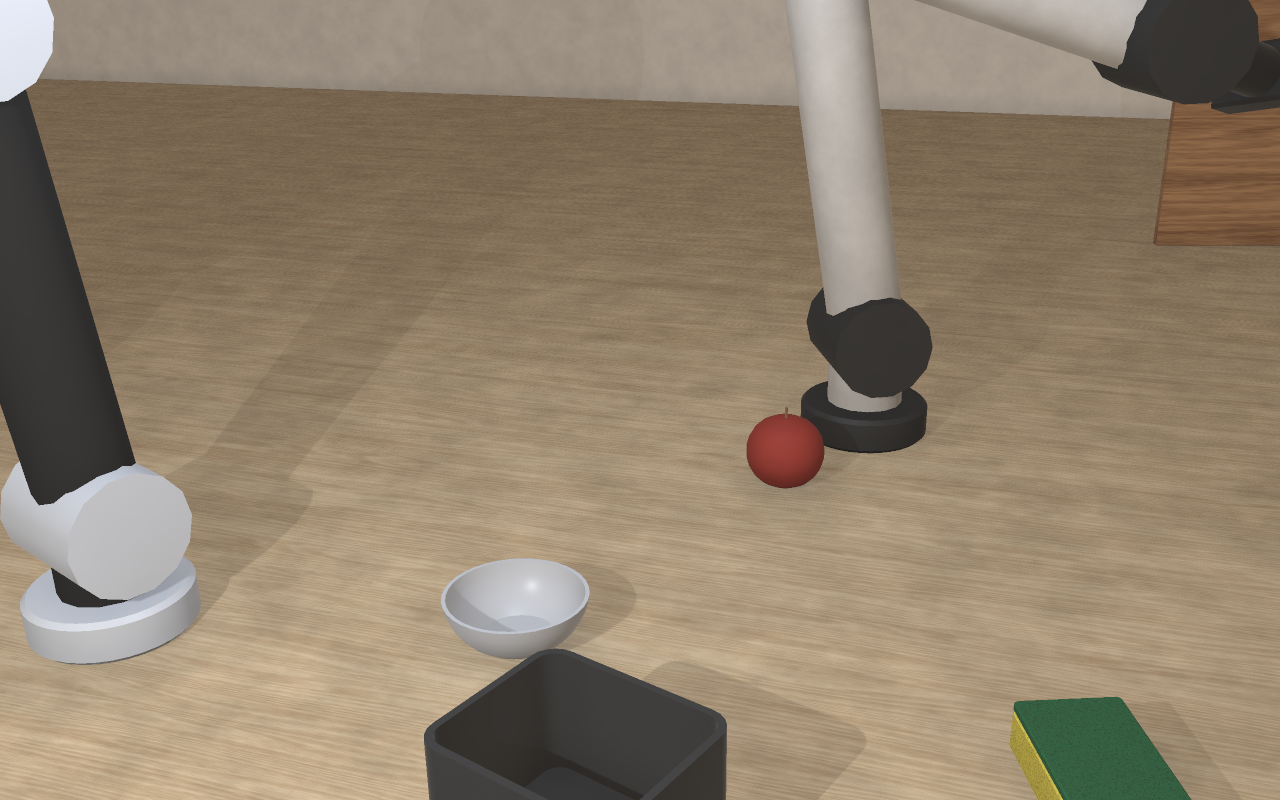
Please compute the straight-line distance between pixel (829, 389) and the bowl at (515, 606). Approx. 0.46 m.
Which of these two is further from the camera: pixel (536, 773), pixel (874, 606)? Pixel (874, 606).
As seen in the photo, which lies farther from the camera: pixel (956, 442) or the bowl at (515, 606)? Pixel (956, 442).
